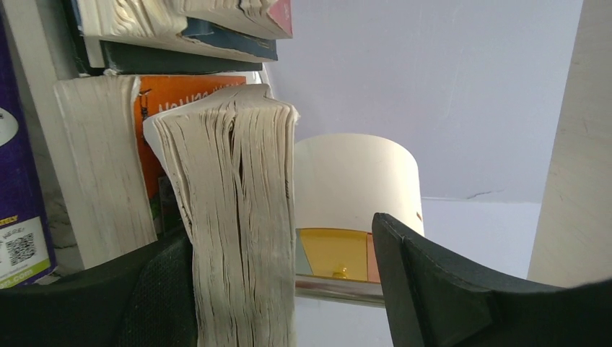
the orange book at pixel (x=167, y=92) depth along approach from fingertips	3.8 centimeters.
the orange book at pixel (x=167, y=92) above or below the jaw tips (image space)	Above.
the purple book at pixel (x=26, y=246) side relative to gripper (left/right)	Left.
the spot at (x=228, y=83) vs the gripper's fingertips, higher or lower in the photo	Higher.
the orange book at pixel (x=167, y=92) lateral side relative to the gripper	Left.
